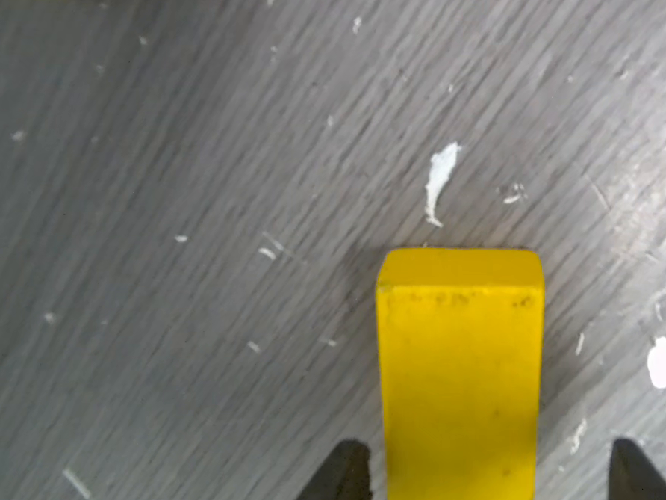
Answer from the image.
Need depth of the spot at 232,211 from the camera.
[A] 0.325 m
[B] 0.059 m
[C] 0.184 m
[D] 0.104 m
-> D
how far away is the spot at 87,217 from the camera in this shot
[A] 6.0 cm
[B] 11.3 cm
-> B
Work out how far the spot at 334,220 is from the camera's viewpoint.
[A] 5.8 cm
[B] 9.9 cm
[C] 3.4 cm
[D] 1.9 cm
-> B
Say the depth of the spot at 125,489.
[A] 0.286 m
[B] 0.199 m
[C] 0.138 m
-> C
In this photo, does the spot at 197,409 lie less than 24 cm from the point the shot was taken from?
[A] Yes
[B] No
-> A
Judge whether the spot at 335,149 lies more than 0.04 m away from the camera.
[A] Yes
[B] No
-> A
